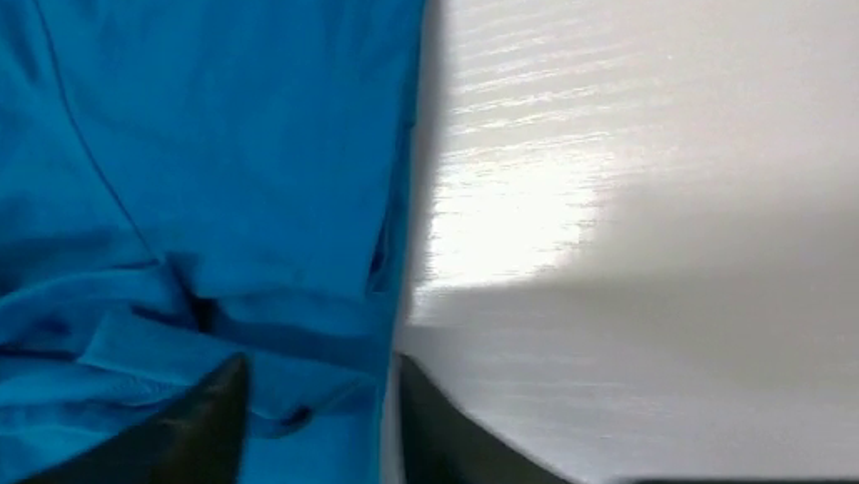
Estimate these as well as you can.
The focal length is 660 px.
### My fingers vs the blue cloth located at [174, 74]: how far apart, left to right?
49 mm to the left, approximately.

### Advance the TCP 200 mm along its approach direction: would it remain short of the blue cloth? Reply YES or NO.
NO.

